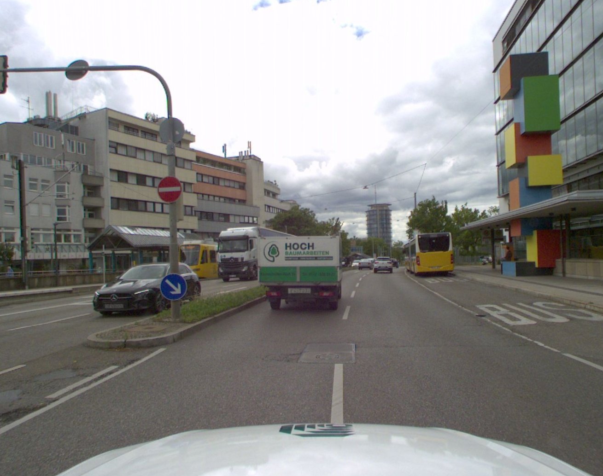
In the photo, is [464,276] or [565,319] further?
[464,276]

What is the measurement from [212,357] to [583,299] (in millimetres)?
10293

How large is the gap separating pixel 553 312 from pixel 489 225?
2360cm

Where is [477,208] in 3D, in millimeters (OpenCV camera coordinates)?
(23626, -3852, 59481)

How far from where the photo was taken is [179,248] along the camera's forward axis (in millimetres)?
46048

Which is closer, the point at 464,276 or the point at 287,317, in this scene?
the point at 287,317

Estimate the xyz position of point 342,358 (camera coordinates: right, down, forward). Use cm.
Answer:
(63, 178, 661)

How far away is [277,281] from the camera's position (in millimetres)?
11431

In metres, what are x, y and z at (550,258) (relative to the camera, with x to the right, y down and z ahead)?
(13.39, 1.09, 23.69)

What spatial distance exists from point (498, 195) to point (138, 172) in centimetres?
4840

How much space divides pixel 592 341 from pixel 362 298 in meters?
8.94

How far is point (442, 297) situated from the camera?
53.9ft

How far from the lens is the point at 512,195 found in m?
25.9

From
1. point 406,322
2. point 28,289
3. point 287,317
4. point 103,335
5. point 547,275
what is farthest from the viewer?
point 28,289

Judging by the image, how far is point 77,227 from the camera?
57894mm

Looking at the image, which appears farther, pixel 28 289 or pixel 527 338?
pixel 28 289

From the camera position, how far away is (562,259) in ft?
75.7

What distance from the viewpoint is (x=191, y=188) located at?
75361 mm

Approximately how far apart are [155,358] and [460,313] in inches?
318

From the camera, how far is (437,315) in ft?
37.4

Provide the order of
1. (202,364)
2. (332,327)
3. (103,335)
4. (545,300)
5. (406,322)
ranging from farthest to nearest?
1. (545,300)
2. (406,322)
3. (332,327)
4. (103,335)
5. (202,364)

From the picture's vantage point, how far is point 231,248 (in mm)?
32156

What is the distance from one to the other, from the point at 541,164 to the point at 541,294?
39.9 feet
